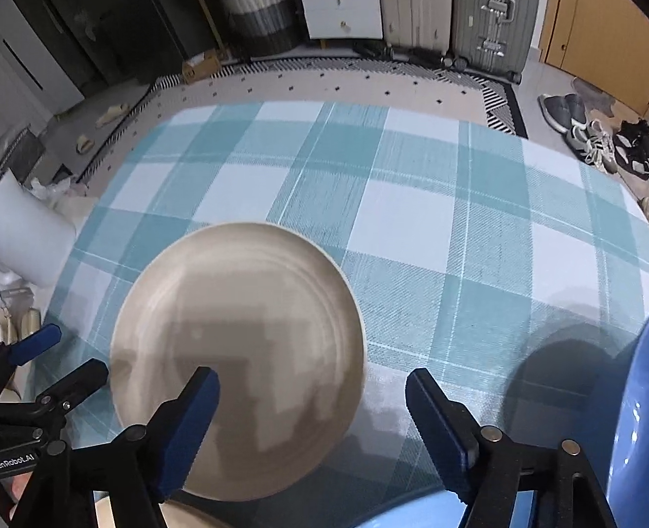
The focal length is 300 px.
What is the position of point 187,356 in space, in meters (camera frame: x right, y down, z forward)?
(-0.110, 0.072, 0.217)

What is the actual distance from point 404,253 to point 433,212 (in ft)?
0.159

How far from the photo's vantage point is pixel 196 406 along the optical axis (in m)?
0.080

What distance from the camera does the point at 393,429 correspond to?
0.182 metres

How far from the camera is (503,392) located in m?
0.181

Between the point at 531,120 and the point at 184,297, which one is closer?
the point at 184,297

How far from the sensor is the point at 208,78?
56.36 inches

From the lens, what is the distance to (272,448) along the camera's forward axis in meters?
0.181

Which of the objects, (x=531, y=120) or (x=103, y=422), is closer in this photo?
(x=103, y=422)

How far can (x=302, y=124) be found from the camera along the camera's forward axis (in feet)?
1.057

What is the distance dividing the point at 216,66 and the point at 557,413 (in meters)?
1.972

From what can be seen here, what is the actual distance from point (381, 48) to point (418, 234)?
155.3cm

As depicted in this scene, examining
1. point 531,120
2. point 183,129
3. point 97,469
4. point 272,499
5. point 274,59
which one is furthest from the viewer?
point 274,59

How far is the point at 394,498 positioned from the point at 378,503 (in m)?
0.012

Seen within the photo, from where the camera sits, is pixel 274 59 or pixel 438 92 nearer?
pixel 438 92

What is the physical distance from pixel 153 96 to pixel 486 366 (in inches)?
83.18

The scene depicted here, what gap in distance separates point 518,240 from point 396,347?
14.7cm

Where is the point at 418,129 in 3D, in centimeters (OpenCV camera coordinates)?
(10.3, -14.7, 29.5)

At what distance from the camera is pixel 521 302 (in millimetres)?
212

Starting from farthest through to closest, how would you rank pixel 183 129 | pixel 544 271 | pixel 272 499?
pixel 183 129
pixel 544 271
pixel 272 499

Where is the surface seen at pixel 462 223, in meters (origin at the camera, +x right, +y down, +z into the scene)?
(0.116, -0.036, 0.236)

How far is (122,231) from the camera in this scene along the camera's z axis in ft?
0.950

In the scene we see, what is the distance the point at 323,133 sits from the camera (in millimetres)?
307
